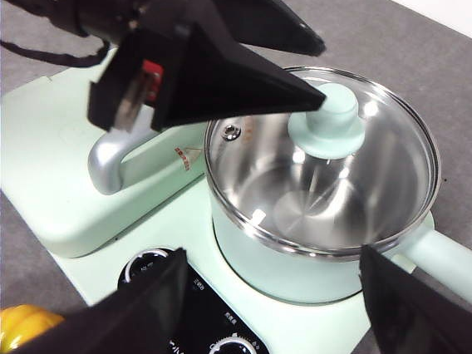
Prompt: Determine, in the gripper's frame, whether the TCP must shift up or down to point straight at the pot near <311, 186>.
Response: To aim directly at the pot near <311, 186>, the end effector must shift, in its own frame, down.

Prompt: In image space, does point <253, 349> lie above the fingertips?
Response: No.

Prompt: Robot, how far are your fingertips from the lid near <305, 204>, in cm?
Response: It measures 19.6 centimetres.

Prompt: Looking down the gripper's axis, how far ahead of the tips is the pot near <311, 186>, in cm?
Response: 18.2 centimetres forward.

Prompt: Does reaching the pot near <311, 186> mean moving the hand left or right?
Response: Should be right.

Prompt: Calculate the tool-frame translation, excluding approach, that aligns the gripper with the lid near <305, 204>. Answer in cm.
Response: Move the gripper 2.7 centimetres right and 7.0 centimetres down.

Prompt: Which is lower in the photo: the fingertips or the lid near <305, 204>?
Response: In the photo, the fingertips appear lower than the lid near <305, 204>.

